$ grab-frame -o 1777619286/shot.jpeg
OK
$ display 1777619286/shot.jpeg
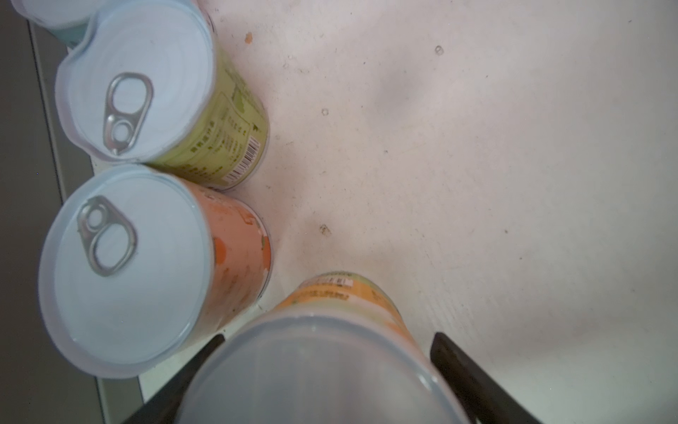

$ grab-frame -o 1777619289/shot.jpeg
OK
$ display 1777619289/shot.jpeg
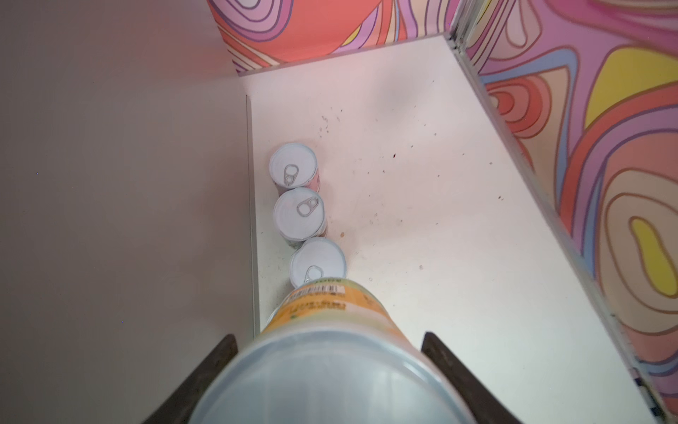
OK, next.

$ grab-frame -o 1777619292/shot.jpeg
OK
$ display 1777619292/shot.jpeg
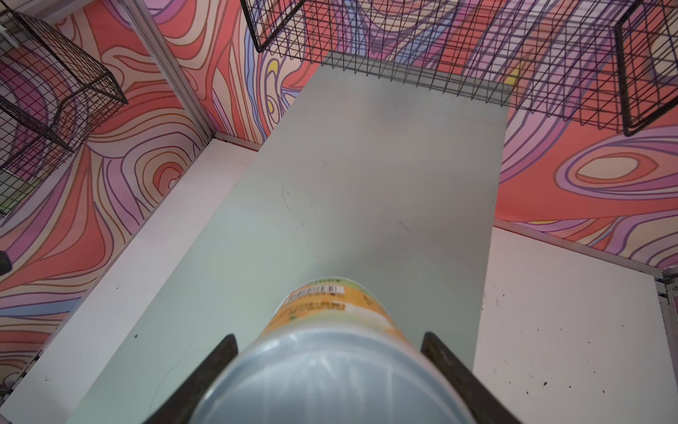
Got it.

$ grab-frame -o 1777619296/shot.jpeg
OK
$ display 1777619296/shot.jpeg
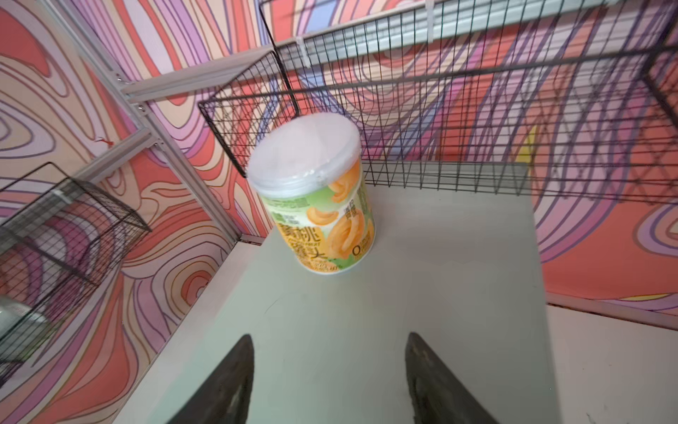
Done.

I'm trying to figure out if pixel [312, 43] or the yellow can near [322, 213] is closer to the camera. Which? yellow can near [322, 213]
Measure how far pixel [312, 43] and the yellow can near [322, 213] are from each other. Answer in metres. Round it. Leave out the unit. 0.24
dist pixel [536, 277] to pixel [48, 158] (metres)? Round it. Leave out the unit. 0.73
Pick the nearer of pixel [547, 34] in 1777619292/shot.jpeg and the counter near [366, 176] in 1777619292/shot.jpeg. counter near [366, 176] in 1777619292/shot.jpeg
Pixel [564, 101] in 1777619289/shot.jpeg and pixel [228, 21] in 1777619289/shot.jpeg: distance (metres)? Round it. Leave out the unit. 0.61
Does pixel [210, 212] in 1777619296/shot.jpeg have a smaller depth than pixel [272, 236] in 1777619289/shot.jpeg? No.
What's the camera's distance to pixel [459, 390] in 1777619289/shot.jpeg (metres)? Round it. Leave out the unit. 0.07
